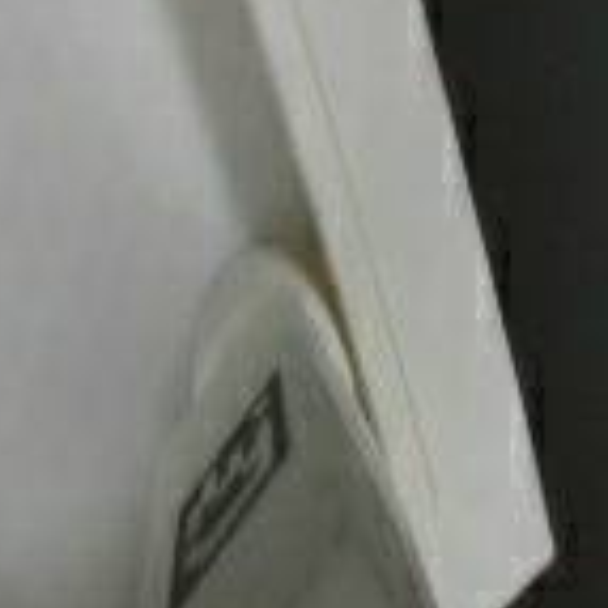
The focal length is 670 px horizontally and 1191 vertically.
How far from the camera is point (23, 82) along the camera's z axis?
0.146 m

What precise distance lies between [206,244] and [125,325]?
0.072 ft

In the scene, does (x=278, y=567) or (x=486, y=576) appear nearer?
(x=278, y=567)

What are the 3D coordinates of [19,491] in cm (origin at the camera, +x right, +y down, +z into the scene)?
(-6.9, 2.5, 15.9)

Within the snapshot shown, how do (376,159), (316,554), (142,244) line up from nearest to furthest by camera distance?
(316,554), (376,159), (142,244)

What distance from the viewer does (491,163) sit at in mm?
165

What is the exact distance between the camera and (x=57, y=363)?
156 mm

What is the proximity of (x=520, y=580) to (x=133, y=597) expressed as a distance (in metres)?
0.093

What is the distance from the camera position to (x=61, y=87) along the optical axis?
0.147m

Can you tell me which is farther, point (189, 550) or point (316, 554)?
point (189, 550)

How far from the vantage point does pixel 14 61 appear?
0.476ft

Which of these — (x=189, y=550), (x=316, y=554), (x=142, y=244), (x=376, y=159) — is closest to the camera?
(x=316, y=554)

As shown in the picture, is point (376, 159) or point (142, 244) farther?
point (142, 244)

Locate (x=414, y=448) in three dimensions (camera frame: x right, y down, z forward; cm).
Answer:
(2.3, 1.7, 14.2)

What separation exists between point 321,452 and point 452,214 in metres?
0.063

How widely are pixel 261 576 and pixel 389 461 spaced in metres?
0.071

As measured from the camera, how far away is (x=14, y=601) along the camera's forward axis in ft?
0.534

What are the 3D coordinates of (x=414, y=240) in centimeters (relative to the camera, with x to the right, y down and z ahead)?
(2.2, -0.7, 13.5)

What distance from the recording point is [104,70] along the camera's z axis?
148mm

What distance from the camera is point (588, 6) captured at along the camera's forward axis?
16.3cm

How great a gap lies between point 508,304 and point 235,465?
0.094 meters

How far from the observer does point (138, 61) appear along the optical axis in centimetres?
14.8
